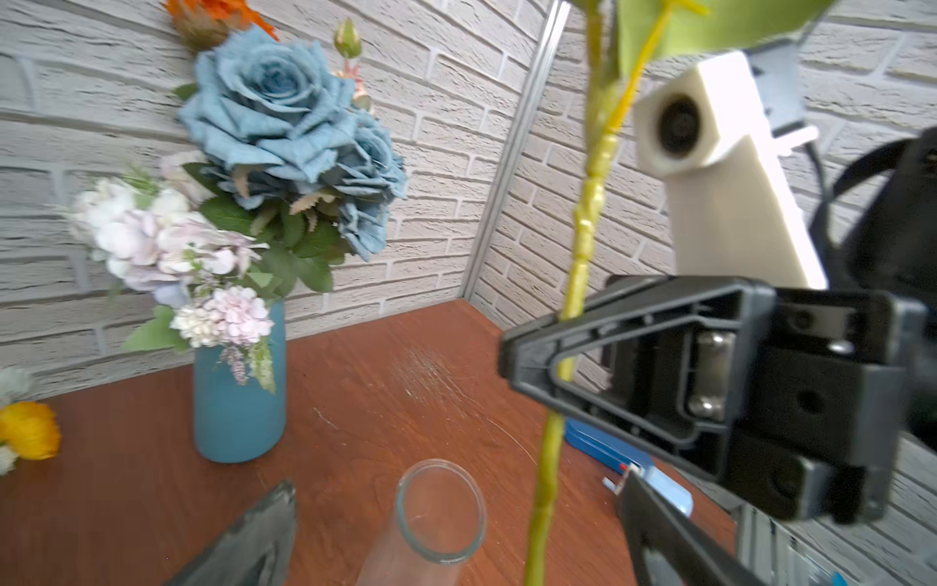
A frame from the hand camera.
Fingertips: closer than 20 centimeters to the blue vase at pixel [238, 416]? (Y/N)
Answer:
N
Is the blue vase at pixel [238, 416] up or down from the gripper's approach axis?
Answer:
down
